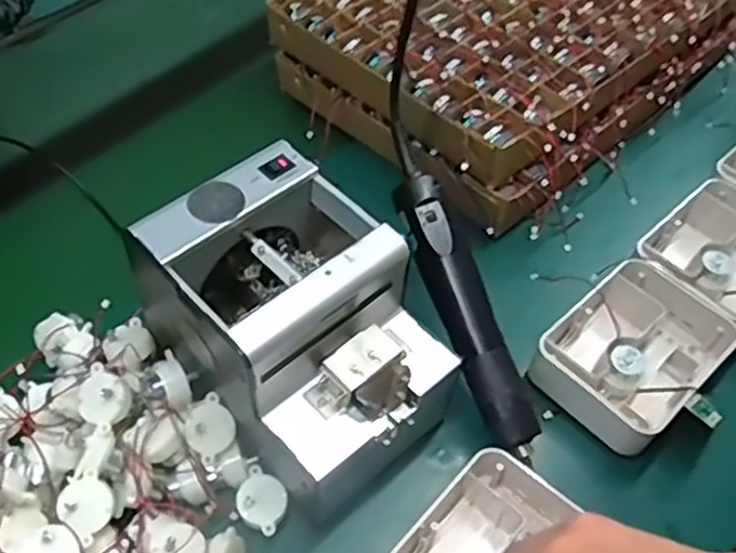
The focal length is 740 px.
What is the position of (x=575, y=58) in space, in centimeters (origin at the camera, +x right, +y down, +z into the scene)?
(17.8, -18.7, 65.6)

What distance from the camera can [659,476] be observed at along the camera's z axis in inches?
20.33

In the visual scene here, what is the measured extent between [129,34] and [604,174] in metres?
0.556

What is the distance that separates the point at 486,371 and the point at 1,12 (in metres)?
0.674

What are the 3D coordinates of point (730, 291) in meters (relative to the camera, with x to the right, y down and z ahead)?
(0.283, 0.012, 0.599)

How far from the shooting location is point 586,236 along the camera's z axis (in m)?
0.663

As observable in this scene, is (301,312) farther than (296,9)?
No

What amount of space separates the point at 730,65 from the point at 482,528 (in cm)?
52.6

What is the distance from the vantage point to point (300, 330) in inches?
16.50

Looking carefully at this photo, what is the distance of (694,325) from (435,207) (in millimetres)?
223

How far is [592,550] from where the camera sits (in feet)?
0.939

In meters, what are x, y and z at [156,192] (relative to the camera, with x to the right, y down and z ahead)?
(-0.218, -0.087, 0.752)

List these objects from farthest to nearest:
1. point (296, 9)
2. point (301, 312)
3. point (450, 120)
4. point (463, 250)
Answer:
point (296, 9), point (450, 120), point (463, 250), point (301, 312)

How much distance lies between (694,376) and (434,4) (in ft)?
1.320

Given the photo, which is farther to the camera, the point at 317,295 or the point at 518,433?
the point at 518,433

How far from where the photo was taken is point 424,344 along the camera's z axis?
0.476 metres

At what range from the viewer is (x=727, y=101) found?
2.573 feet

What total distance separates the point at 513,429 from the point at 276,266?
19.0 cm

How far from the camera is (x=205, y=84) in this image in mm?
735

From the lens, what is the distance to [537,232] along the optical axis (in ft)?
2.018

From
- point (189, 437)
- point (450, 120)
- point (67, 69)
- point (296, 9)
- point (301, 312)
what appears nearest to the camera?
point (301, 312)

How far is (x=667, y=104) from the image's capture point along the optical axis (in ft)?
2.349
